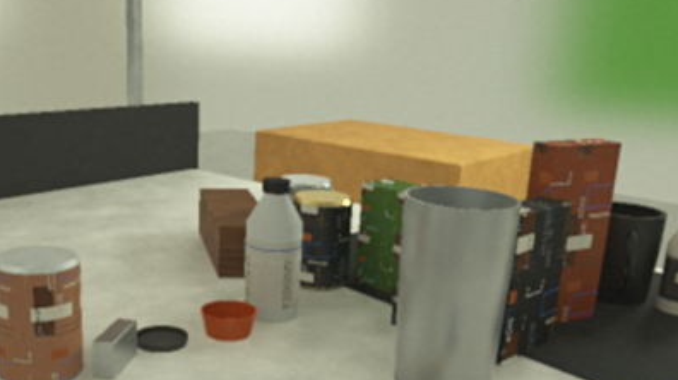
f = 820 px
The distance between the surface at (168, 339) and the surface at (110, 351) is 4.1 inches.
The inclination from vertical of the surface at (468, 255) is 1 deg.
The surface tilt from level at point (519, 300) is 90 deg.
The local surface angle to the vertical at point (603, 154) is 0 deg.
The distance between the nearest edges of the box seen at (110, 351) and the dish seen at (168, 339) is 0.4 inches.
